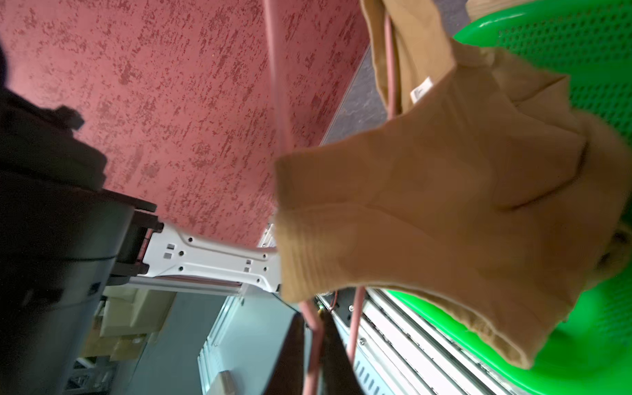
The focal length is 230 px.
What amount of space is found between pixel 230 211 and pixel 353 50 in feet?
1.94

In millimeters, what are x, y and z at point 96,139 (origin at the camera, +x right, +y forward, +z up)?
(-451, 458, 112)

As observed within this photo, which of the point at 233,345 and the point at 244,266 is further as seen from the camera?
the point at 233,345

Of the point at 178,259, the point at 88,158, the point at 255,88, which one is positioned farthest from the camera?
the point at 255,88

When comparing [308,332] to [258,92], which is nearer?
[308,332]

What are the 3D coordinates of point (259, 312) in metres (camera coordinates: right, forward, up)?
(-0.157, 0.641, -0.297)

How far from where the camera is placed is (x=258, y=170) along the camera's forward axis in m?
0.67

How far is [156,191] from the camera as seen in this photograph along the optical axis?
54.7 centimetres

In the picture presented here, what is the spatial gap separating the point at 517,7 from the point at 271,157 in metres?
0.56

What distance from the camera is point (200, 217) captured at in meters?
0.62

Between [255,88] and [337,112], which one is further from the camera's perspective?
[337,112]

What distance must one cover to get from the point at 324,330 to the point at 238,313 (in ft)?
2.43

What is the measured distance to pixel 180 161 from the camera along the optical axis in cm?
55.3

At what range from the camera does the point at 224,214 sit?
0.66 m

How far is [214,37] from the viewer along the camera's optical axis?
0.51 metres

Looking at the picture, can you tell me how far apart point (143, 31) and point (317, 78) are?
418 mm

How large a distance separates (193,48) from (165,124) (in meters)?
0.17

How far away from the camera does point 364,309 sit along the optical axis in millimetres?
426

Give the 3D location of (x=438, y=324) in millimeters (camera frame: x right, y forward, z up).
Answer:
(133, 257, -129)

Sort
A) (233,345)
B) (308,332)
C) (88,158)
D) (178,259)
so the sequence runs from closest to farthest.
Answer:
1. (88,158)
2. (308,332)
3. (178,259)
4. (233,345)

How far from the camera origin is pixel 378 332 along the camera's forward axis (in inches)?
15.65

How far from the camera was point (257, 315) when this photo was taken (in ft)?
2.12

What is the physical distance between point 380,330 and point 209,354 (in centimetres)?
66.1
